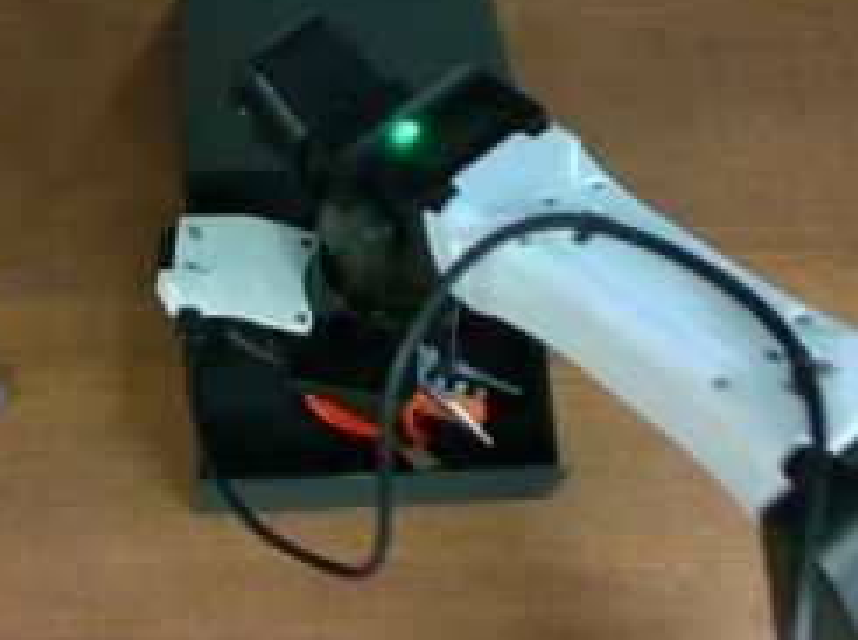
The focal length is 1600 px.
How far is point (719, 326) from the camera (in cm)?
51.0
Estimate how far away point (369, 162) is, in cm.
61.3
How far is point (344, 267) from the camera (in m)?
0.724
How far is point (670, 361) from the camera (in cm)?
51.1
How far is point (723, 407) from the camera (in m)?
0.492
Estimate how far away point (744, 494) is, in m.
0.506
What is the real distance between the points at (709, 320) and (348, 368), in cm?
27.1
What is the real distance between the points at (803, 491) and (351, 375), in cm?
32.2
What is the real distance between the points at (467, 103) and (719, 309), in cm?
14.5
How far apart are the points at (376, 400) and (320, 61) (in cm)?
17.2
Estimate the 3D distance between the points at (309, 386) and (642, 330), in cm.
25.6
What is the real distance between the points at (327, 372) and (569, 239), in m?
0.226
